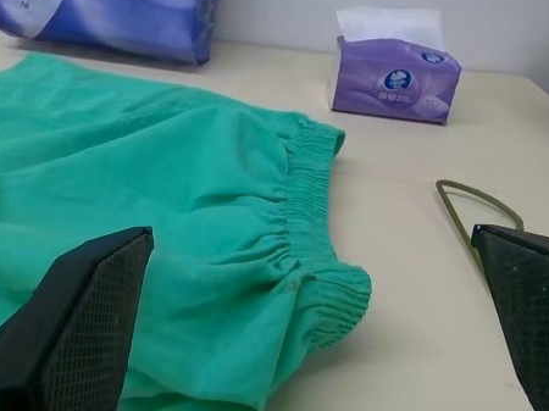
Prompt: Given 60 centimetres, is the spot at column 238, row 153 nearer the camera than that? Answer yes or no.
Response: Yes.

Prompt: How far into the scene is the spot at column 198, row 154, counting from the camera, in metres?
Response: Depth: 0.303 metres.

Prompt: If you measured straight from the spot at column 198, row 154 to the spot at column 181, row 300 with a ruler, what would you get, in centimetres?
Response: Estimated: 15.0 centimetres.

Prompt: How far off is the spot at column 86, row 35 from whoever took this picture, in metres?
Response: Roughly 0.518 metres from the viewpoint.

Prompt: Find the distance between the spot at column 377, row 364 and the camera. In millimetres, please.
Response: The spot at column 377, row 364 sits about 203 millimetres away.

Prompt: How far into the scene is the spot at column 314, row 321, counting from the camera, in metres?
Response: I'd estimate 0.177 metres.

